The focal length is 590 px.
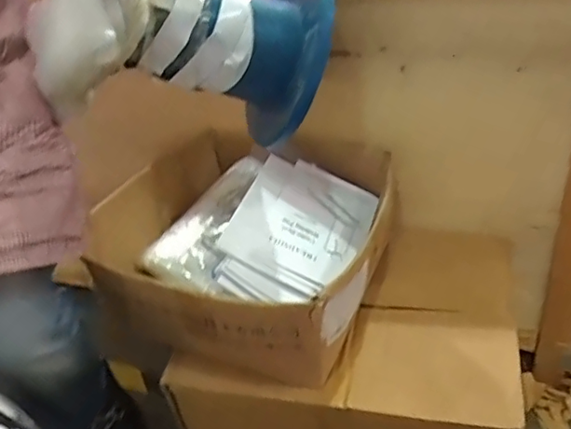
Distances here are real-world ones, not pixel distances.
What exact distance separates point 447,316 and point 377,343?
0.11 m

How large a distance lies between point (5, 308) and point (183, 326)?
210 millimetres

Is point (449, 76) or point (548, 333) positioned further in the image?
point (548, 333)

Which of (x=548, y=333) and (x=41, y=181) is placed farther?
(x=548, y=333)

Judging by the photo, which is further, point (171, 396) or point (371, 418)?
point (171, 396)

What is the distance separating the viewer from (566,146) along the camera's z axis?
102.9 centimetres

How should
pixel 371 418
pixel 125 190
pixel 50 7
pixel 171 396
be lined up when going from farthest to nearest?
1. pixel 125 190
2. pixel 171 396
3. pixel 371 418
4. pixel 50 7

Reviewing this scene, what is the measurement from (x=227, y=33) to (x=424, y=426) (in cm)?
50.5

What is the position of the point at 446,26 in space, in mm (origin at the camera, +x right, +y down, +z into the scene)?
(215, -250, 789)

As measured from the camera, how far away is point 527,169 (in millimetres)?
1093

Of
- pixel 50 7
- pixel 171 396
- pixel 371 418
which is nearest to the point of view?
pixel 50 7

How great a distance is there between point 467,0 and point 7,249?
60.9 cm

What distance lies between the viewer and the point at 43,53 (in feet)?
1.88

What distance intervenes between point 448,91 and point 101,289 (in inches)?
23.21

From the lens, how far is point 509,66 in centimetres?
80.3

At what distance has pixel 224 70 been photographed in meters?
0.67

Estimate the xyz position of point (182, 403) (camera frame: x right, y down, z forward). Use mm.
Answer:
(-140, 255, 801)

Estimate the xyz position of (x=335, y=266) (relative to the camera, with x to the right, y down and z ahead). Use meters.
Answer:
(0.067, 0.069, 0.793)

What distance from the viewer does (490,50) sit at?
2.549 feet

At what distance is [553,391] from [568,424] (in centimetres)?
6.4

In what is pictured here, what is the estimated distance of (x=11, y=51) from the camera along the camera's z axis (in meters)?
0.61

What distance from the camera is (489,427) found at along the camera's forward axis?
0.67 metres

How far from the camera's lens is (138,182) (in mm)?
898
